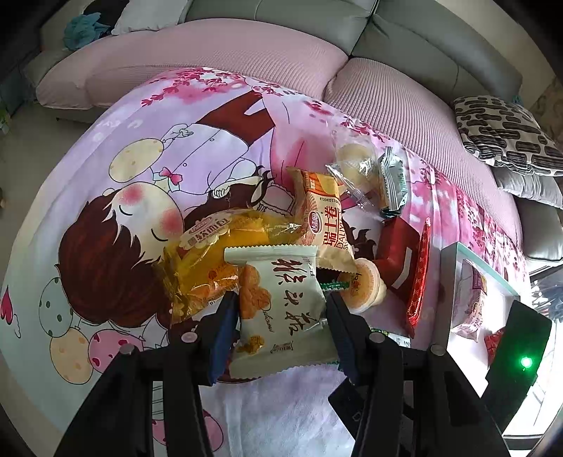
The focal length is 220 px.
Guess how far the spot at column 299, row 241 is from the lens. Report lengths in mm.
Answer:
Approximately 160 millimeters.
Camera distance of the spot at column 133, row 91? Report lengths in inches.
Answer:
Approximately 8.9 inches.
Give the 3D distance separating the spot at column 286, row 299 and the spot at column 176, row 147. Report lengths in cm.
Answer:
Approximately 19.0 centimeters.
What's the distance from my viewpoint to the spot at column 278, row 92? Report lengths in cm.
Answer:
Approximately 27.8 centimeters.
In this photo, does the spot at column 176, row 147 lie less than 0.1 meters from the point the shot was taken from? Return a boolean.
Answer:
False
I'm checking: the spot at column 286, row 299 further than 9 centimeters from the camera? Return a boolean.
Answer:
True
